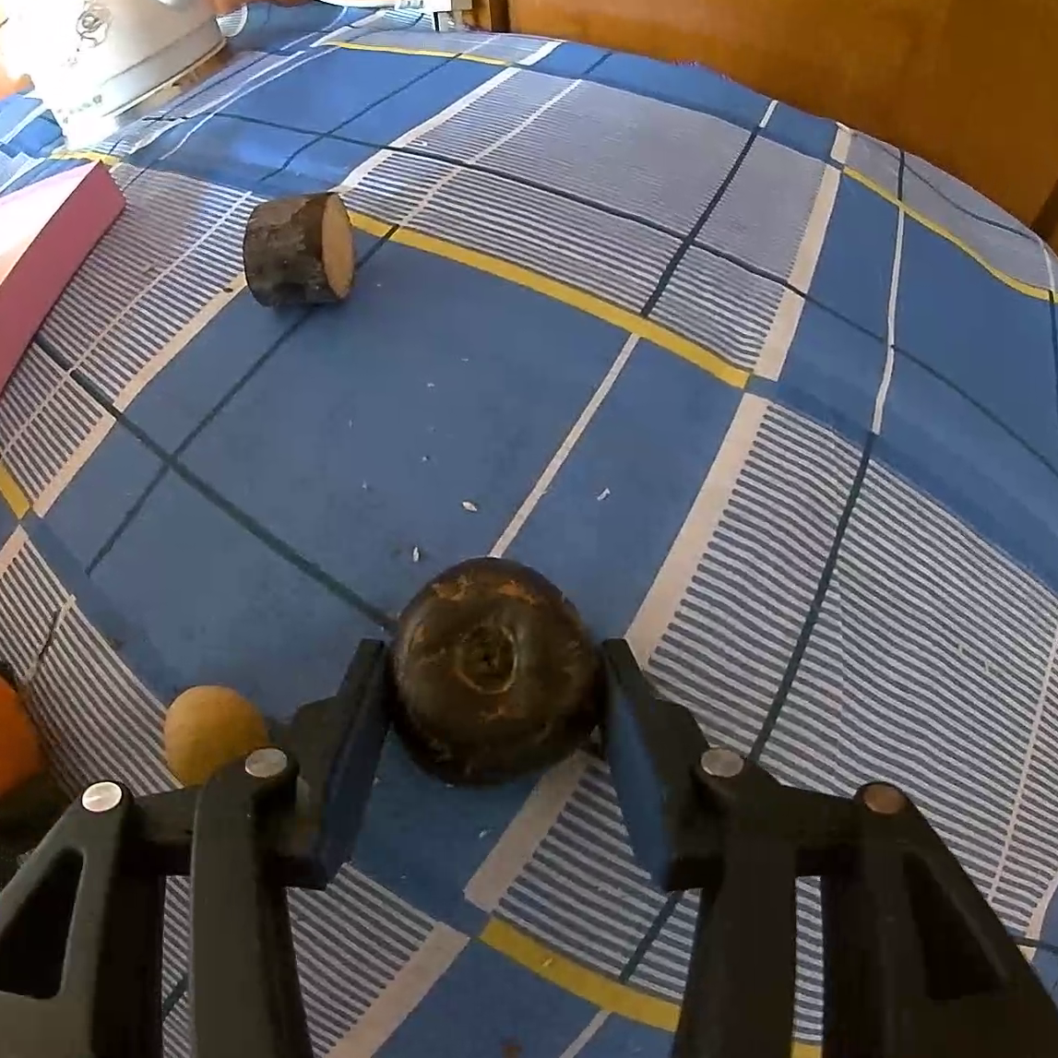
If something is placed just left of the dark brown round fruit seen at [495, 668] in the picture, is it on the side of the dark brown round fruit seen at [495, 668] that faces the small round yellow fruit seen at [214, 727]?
yes
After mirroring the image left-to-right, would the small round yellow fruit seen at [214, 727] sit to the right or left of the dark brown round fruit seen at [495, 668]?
right
